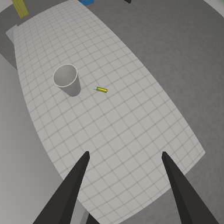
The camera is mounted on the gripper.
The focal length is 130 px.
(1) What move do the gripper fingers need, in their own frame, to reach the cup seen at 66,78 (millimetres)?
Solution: left by 218 mm; up by 75 mm; forward by 316 mm
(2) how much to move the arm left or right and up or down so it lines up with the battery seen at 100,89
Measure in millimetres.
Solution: left by 94 mm; up by 24 mm
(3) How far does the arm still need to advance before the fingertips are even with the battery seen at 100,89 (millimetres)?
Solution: 341 mm
